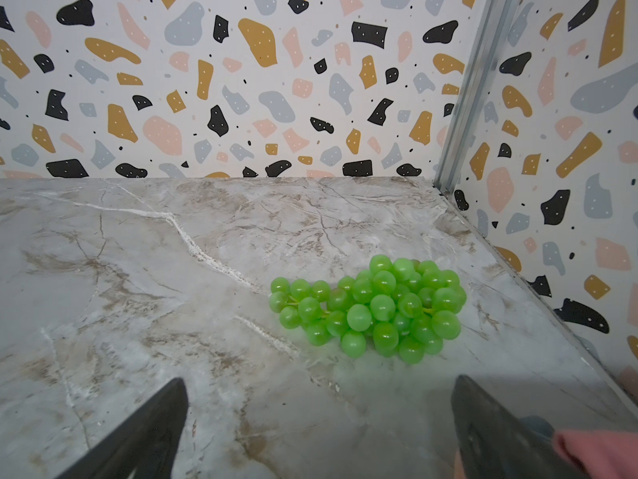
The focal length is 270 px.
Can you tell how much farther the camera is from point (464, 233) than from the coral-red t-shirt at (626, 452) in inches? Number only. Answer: 10.2
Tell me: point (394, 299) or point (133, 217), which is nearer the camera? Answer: point (394, 299)
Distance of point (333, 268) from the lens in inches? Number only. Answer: 11.7
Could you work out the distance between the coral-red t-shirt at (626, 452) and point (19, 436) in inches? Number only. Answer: 12.1
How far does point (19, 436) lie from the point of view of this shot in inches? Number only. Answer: 6.6
